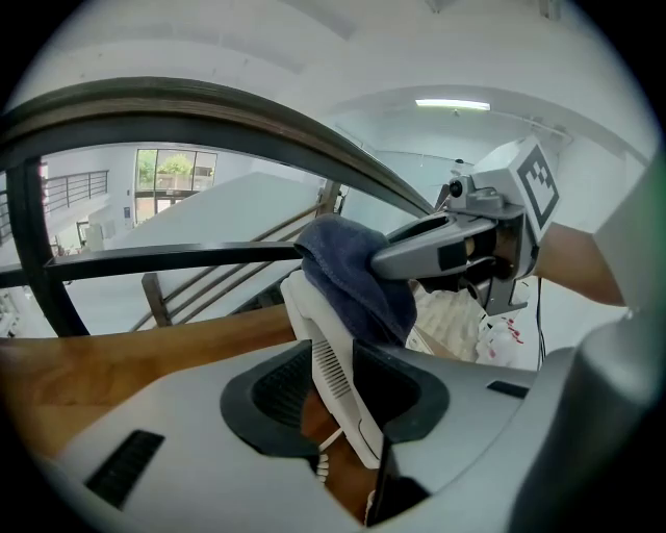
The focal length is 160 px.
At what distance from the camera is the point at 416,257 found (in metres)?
0.112

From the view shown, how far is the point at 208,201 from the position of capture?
1390 millimetres

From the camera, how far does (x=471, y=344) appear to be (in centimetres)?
159.0

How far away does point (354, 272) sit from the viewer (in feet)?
0.444

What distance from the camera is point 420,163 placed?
310.0 cm

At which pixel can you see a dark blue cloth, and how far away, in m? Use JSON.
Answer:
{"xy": [349, 276], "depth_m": 0.133}

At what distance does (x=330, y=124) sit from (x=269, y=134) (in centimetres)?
369.9

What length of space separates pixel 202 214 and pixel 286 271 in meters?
1.346

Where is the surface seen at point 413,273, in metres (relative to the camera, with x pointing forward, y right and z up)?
(0.118, 0.063, -0.005)

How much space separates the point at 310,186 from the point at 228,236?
1280 mm

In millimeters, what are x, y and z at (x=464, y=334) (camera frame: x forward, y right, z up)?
(1739, 1833, -965)

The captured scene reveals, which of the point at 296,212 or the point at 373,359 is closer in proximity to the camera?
the point at 373,359

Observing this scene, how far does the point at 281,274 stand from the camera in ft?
7.476

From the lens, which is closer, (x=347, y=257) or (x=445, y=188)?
(x=347, y=257)

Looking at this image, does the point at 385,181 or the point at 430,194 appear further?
the point at 430,194

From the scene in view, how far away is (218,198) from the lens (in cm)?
143.6

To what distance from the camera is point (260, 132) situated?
0.160 metres

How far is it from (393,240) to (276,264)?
87.52 inches
